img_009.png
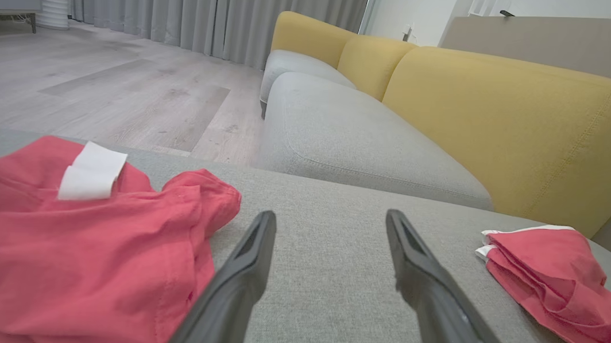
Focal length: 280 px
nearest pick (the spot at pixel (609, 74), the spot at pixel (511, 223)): the spot at pixel (511, 223)
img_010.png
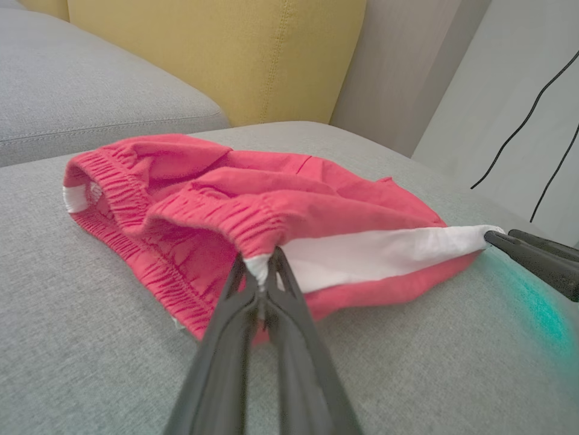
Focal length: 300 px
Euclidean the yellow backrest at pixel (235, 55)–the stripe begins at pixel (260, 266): 0.64 m
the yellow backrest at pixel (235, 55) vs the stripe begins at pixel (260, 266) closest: the stripe begins
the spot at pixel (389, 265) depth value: 0.18 m
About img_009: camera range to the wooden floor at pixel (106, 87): 1.55 m
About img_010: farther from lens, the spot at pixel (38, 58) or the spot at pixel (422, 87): the spot at pixel (422, 87)
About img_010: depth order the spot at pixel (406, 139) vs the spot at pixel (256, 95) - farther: the spot at pixel (406, 139)
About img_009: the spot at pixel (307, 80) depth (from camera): 1.19 m
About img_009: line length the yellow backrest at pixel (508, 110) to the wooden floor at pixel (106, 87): 1.81 m
